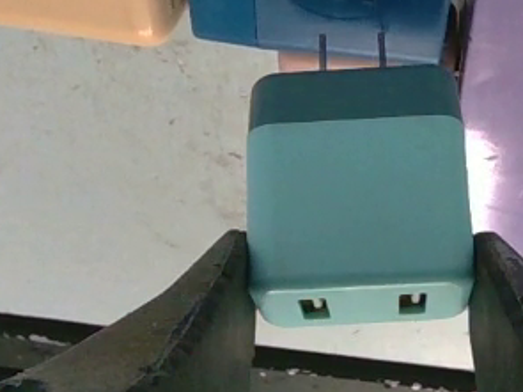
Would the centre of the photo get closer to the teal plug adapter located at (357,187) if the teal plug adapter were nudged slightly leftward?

yes

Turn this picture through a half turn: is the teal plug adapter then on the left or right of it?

left

